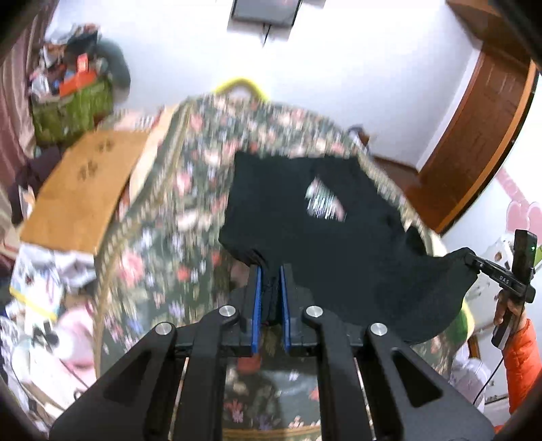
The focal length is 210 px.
Input: As seen in the photo, which lies farther from the camera: the point at (314, 109) or the point at (177, 185)?
Output: point at (314, 109)
Input: Tell me if the point at (360, 344) is beyond 1.8 inches from the camera. Answer yes or no.
Output: yes
Input: Which is at less depth: the point at (414, 217) or the point at (115, 109)?
Output: point at (414, 217)
Input: How long would a straight line from the point at (360, 344) to the point at (129, 85) be, in inches? Just the number.
Output: 69.9
